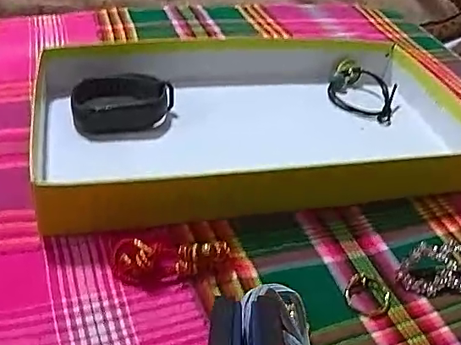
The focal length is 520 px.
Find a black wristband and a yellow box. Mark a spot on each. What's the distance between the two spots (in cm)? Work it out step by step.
Black wristband: at (107, 105), depth ≈ 32.7 cm
Yellow box: at (253, 135), depth ≈ 33.7 cm
Difference in the image plane ≈ 9.6 cm
Depth difference = 33.7 − 32.7 = 1.0 cm
Straight-line distance = √(difference in the image plane² + depth difference²) = √(9.6² + 1.0²) = 9.7 cm
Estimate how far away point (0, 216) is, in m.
0.249
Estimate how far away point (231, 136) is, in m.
0.333
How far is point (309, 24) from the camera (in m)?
0.508
